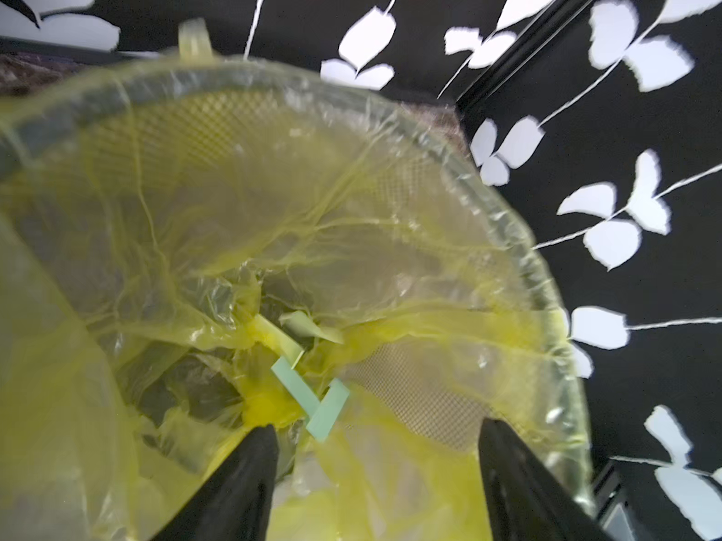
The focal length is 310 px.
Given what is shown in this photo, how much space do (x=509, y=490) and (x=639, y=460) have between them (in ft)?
2.309

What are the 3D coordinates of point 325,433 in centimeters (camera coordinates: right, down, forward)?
(-3.1, 13.4, 27.7)

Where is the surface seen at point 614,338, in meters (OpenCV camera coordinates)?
(0.449, 0.112, 0.533)

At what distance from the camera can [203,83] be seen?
0.114m

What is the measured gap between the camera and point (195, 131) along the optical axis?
126mm

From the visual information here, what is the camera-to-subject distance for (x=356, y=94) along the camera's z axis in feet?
0.449

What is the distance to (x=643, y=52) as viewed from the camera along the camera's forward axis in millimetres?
427

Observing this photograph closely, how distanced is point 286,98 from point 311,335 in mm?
226

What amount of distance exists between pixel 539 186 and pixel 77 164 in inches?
26.13

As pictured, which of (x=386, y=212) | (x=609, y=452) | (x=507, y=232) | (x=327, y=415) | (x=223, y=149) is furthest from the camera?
(x=609, y=452)

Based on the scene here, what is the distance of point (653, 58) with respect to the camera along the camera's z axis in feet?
1.375

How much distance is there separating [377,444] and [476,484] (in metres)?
0.088

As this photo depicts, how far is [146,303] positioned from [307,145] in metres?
0.104

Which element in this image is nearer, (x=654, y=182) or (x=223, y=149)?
(x=223, y=149)

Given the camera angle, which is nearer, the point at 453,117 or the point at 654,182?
the point at 654,182

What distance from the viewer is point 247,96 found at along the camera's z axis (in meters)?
0.125

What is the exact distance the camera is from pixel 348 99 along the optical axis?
0.136 metres

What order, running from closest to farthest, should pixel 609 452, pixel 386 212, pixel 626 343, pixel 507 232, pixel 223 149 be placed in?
pixel 223 149 → pixel 507 232 → pixel 386 212 → pixel 626 343 → pixel 609 452

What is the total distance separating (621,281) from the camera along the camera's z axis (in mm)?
507

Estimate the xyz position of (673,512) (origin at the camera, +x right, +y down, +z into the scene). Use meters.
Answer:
(0.531, 0.384, 0.513)

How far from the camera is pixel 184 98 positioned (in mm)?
112

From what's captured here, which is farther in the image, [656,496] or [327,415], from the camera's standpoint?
[656,496]

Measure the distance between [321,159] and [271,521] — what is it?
237mm
